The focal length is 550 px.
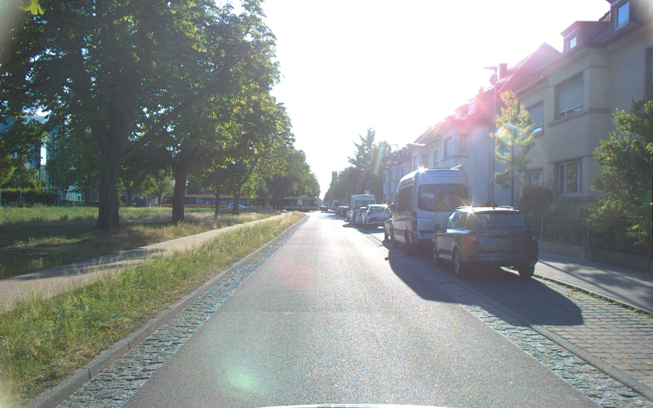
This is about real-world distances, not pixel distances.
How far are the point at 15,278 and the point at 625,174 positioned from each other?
13430 mm

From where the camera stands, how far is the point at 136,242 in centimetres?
1813

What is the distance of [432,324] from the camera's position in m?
7.04

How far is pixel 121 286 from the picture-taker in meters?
8.85

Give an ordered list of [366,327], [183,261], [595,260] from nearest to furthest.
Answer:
1. [366,327]
2. [183,261]
3. [595,260]

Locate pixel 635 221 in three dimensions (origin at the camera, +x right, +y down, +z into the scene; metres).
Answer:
(7.18, 0.47, 12.97)

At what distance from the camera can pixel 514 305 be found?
856cm

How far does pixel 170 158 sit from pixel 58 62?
1195cm

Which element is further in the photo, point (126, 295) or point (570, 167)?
point (570, 167)

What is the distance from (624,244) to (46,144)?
21.9 metres

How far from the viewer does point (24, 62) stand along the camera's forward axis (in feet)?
41.1

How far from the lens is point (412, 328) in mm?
6738

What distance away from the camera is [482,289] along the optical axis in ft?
32.9

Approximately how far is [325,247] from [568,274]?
10133mm

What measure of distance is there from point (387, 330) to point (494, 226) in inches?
214

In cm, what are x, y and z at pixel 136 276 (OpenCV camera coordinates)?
(-345, 127, 969)

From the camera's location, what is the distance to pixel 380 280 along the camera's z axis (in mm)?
11138

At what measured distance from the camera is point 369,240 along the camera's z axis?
1010 inches

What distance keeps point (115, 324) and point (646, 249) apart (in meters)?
11.6

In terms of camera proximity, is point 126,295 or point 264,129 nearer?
point 126,295

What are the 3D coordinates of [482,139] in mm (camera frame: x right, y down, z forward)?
(10284, -3970, 37581)

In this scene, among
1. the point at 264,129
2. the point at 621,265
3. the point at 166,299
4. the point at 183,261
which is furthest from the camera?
the point at 264,129

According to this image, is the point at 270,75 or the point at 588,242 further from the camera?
the point at 270,75
